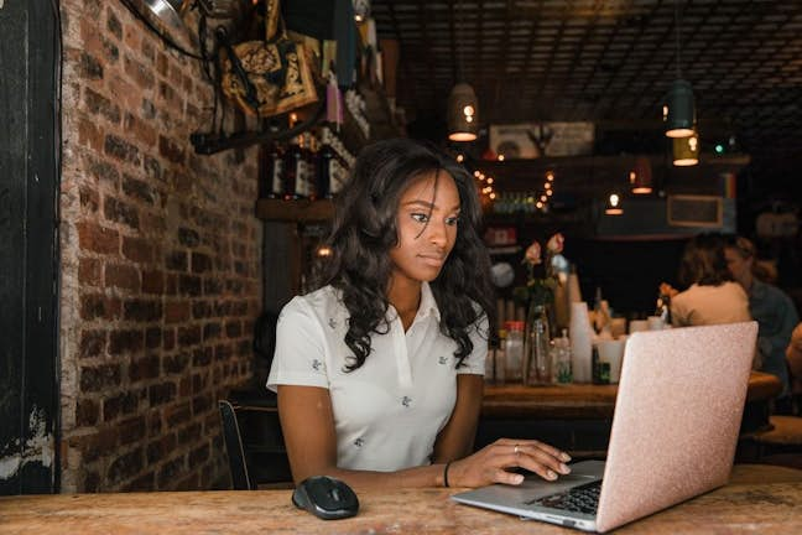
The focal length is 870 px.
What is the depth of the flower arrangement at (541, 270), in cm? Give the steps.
Edges: (554, 233), (544, 304)
Physical size: about 30.2 cm
Size in the image = sqrt((554 - 544)^2 + (304 - 233)^2) = 72 px
Depth = focal length * physical size / size in the image = 870 * 30.2 / 72 = 364.9 cm
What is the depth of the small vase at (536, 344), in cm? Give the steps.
Edges: (539, 304), (537, 384)
Physical size: about 32.3 cm
Size in the image = sqrt((539 - 537)^2 + (384 - 304)^2) = 80 px
Depth = focal length * physical size / size in the image = 870 * 32.3 / 80 = 351.3 cm
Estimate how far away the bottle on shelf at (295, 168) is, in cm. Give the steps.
Edges: (294, 138), (294, 199)
Physical size: about 29.4 cm
Size in the image = 199 - 138 = 61 px
Depth = focal length * physical size / size in the image = 870 * 29.4 / 61 = 419.3 cm
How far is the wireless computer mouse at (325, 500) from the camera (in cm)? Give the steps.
Edges: (293, 489), (359, 512)
Physical size: about 10.0 cm
Size in the image = sqrt((359 - 293)^2 + (512 - 489)^2) = 70 px
Depth = focal length * physical size / size in the image = 870 * 10.0 / 70 = 124.3 cm
